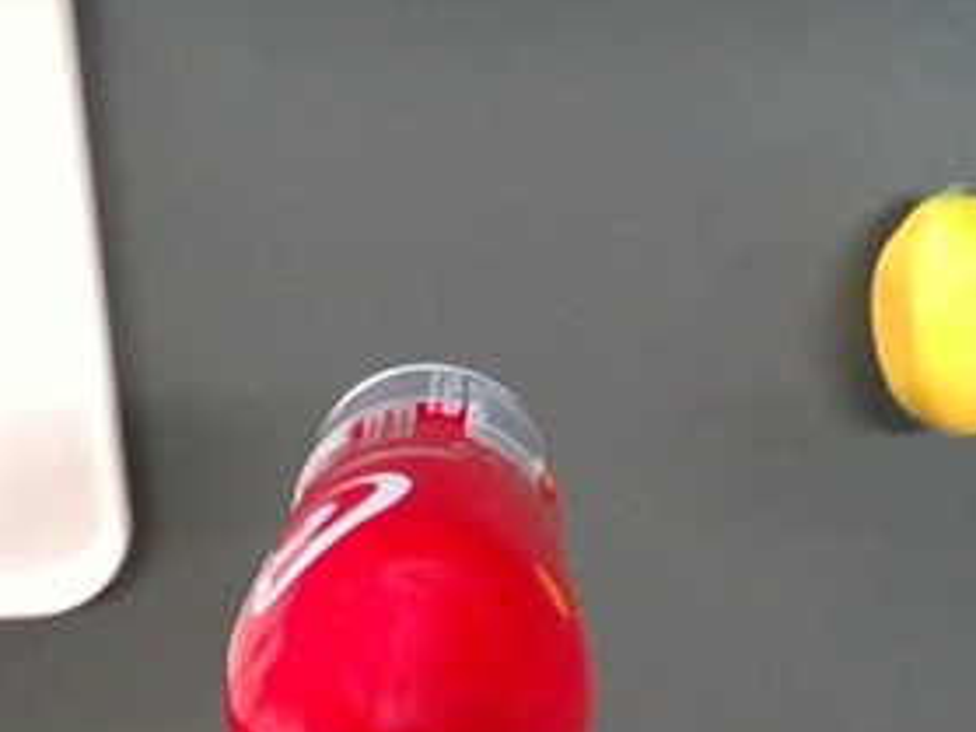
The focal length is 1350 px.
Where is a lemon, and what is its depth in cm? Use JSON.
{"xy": [953, 281], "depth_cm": 45.2}
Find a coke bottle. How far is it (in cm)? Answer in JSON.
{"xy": [411, 691], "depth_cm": 15.0}
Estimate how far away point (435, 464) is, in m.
0.190
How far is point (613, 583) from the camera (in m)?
0.517
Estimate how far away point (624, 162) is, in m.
0.478
